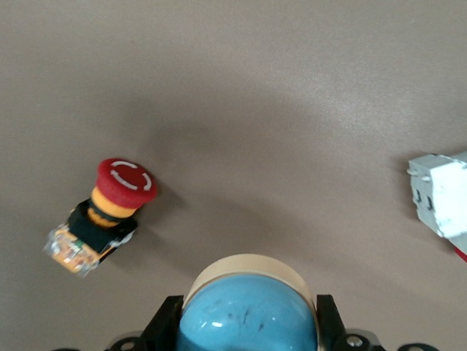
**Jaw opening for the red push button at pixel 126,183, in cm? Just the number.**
3.6

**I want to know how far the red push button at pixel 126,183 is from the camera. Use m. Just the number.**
0.196

